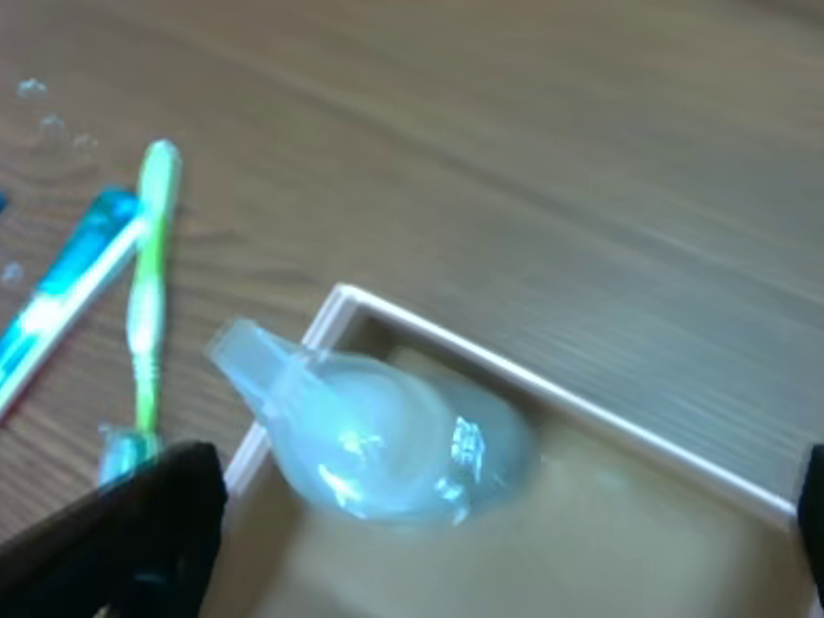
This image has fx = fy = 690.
Prompt: Suppose you drive the end effector forward by 40 centimetres. Would you still come up short of the green toothbrush seen at (130, 446)?
Response: No

Prompt: Where does the green toothbrush seen at (130, 446) sit, left or right, with respect to the gripper? Answer in a sentence.
Response: Aligning the TCP with the green toothbrush seen at (130, 446) requires a shift to the left.

